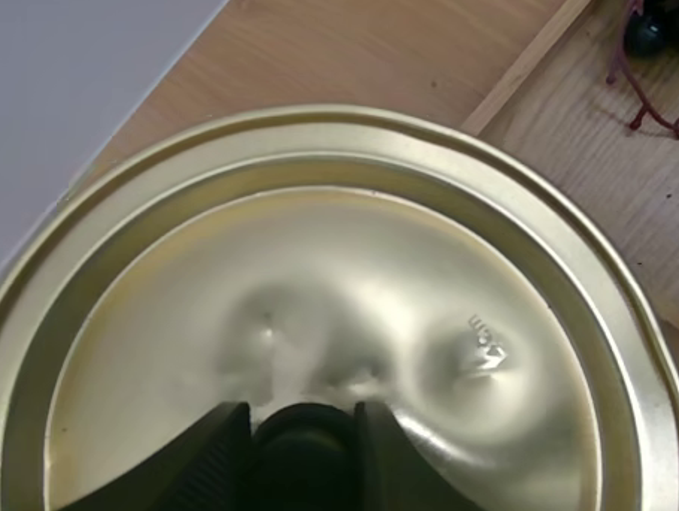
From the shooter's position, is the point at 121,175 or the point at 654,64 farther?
the point at 654,64

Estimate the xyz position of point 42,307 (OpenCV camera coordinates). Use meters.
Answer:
(-0.071, 0.012, 0.141)

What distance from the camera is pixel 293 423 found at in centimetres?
11.9

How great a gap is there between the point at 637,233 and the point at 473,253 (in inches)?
5.00

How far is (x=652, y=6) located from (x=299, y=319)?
0.189m

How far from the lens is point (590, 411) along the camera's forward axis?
13.2 cm

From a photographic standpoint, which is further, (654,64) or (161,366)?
(654,64)

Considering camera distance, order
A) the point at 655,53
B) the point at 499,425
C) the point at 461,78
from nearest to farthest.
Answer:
the point at 499,425, the point at 655,53, the point at 461,78

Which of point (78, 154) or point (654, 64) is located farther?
point (78, 154)

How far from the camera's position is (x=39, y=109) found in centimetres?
31.4

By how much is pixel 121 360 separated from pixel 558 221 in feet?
0.363

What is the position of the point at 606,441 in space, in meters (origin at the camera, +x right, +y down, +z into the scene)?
(0.062, 0.043, 0.129)

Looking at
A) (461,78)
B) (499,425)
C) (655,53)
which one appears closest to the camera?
(499,425)

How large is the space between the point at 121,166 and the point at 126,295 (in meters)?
0.032

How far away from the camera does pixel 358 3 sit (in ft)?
0.958

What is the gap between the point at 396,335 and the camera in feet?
0.458

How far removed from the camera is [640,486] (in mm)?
121

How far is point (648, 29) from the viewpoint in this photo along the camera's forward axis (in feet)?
0.732

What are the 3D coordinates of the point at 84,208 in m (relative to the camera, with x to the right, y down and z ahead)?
(-0.061, -0.011, 0.142)

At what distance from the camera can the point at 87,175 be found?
30.1 cm

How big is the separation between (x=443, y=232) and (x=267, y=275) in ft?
0.145

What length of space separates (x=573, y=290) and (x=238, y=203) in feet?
0.272

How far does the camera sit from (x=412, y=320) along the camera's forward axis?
139 mm
